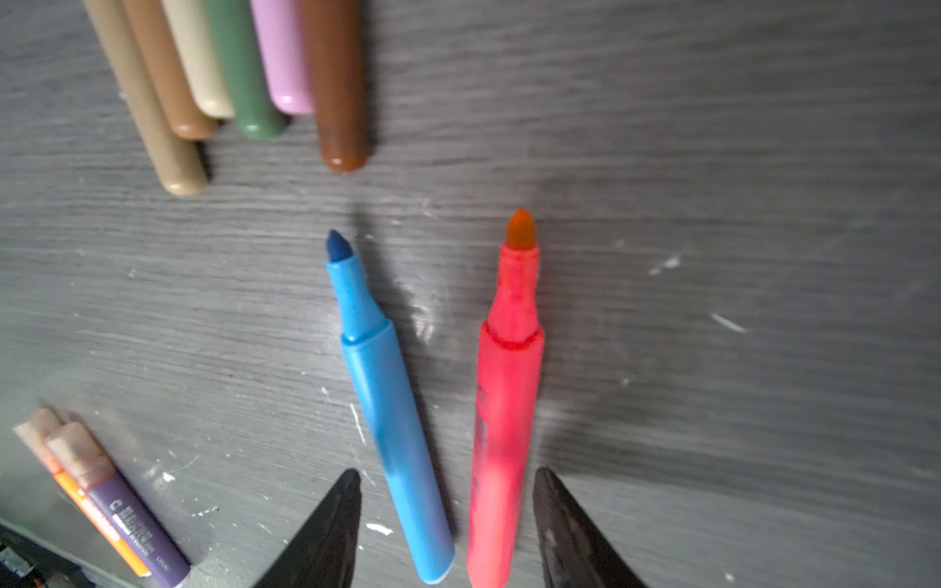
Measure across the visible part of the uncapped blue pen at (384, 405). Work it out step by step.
Physical size ≈ 1.5 cm
Edges: (363, 412), (414, 397)
Size in the image = sqrt((414 - 363)^2 + (412 - 397)^2) = 53 px
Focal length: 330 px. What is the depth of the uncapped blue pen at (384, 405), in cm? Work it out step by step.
Depth = focal length * physical size / size in the image = 330 * 1.5 / 53 = 9.3 cm
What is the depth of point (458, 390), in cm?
9.8
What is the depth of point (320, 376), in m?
0.113
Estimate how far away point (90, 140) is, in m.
0.100
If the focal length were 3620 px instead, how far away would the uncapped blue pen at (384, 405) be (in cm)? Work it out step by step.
Depth = focal length * physical size / size in the image = 3620 * 1.5 / 53 = 102.5 cm
